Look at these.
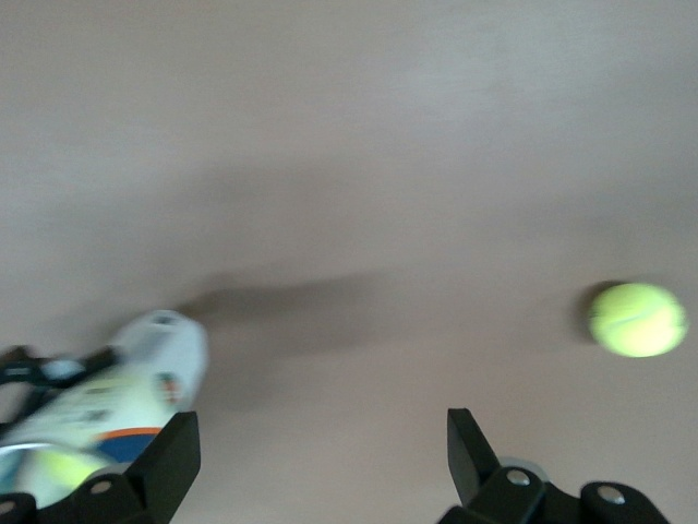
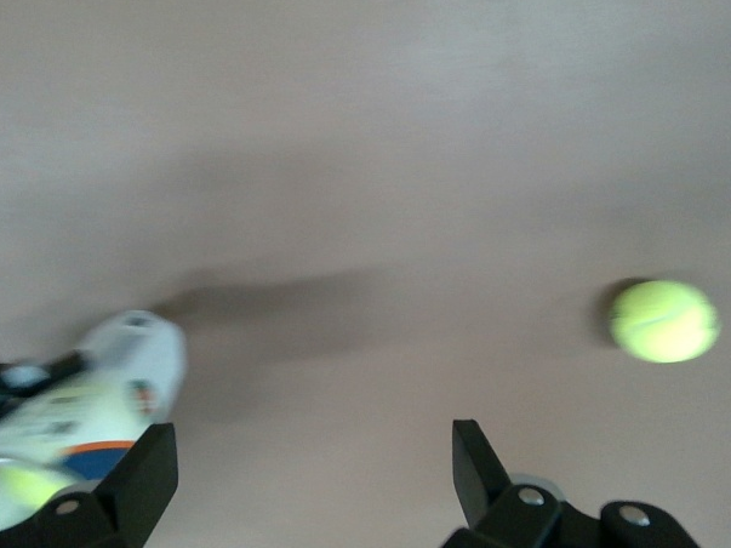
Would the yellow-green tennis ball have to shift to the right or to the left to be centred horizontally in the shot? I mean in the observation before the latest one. Left
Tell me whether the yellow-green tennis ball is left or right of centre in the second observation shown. Right
